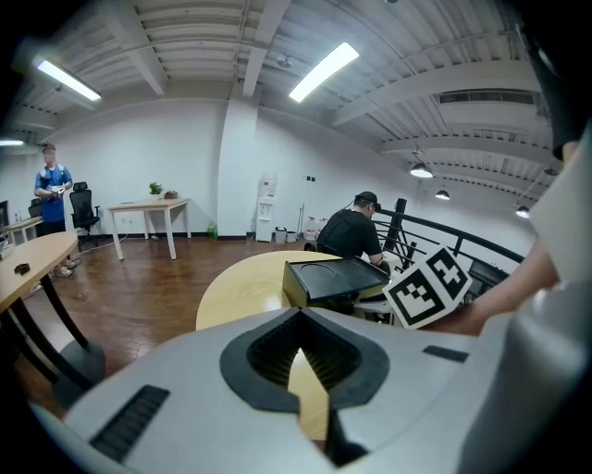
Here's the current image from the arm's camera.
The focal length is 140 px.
Prompt: Camera-to-spot at (344, 159) range?
Response: Roughly 10 feet

Prompt: Distance of the spot at (247, 209) from camera < 20 feet? Write 1 for yes and 0 for no.
Response: 1

Prompt: If you stretched a string from the spot at (175, 218) straight to the box seen at (333, 279), how long would it be?
Response: Roughly 10 feet

Prompt: From the camera, how far is the box seen at (333, 279)?
Response: Roughly 1 foot

Prompt: Which lies at a shorter distance from the camera: the spot at (237, 273) or the spot at (223, 183)?
Response: The spot at (237, 273)

